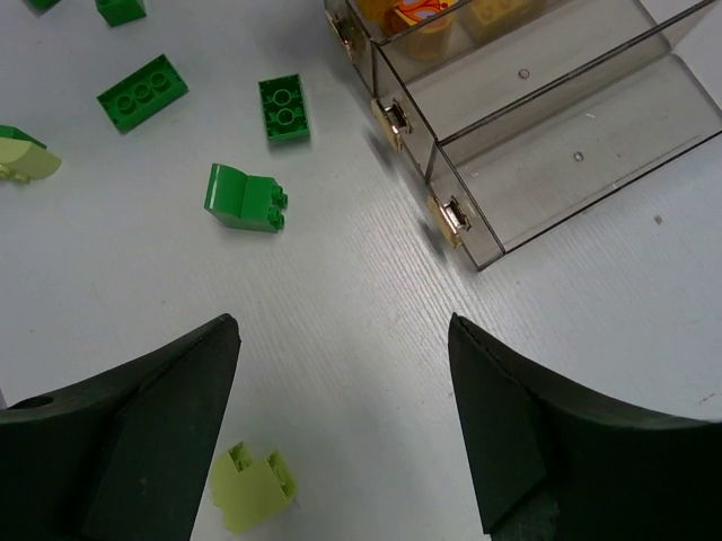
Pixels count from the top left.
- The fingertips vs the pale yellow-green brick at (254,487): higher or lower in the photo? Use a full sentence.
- The fingertips are higher in the photo.
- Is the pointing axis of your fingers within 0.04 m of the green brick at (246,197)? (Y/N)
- N
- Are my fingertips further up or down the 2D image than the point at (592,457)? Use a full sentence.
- In the 2D image, the fingertips appear further up.
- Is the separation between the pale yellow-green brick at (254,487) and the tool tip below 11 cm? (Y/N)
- N
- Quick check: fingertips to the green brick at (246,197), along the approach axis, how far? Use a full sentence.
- For the fingertips to be even with the green brick at (246,197), the arm must advance 0.152 m.
